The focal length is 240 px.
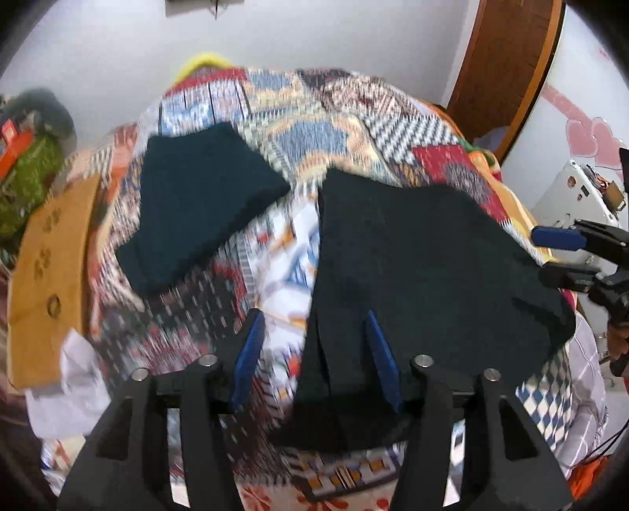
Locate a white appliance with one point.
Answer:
(570,199)

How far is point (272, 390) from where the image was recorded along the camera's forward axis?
156 millimetres

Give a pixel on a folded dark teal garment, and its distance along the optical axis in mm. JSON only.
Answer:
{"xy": [196, 205], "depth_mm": 297}

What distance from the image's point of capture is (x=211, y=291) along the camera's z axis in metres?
0.265

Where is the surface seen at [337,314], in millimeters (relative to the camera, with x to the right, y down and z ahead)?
(14, 38, 149)

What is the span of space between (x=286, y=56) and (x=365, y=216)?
147.0 cm

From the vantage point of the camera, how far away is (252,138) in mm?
435

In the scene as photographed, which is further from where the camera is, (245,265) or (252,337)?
(245,265)

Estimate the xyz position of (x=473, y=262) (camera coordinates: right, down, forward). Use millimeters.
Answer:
(140, 8, 182)

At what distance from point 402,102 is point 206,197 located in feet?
1.688

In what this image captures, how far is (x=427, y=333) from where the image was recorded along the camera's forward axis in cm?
14.0

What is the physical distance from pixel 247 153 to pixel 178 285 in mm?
230

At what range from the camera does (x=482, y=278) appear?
0.563 ft

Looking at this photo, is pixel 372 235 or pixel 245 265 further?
pixel 245 265

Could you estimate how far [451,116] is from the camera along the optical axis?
1.810 m

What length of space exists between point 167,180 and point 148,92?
113.9 cm

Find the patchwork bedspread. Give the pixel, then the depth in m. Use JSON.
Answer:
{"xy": [314, 129], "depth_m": 0.358}

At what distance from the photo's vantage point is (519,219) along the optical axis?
0.373 meters

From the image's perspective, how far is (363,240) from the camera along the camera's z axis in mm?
181

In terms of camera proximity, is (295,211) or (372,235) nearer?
(372,235)

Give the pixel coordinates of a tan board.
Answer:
(47,267)
